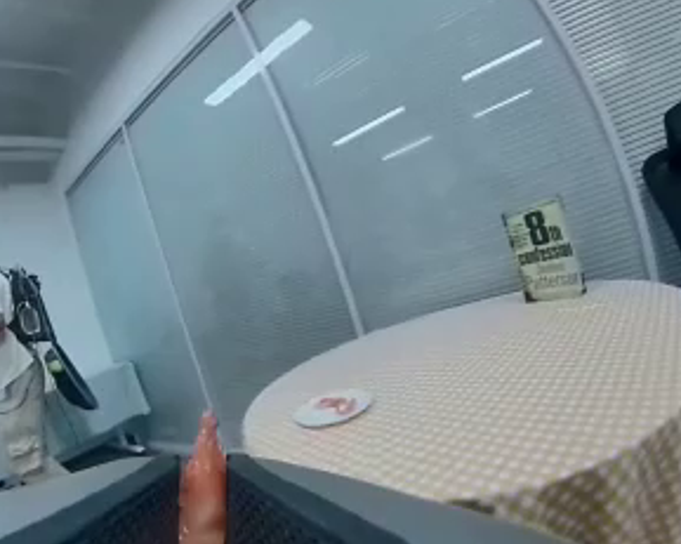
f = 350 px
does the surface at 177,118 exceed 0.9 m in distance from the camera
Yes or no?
yes
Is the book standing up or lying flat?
The book is standing upright.
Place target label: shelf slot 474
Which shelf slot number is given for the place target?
Slot 474
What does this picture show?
It shows a gripper's view of a table with a checkered cloth, with a plate and a book on it, in front of frosted glass panels.
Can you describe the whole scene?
A round table with a checkered cloth stands in a room with frosted glass partitions and long ceiling lights reflected in them. On the table are a small white plate holding some reddish pieces and an upright book. A reddish-orange pointed object sticks up between dark gripper parts at the bottom, and some robotic-looking equipment is at the left edge.
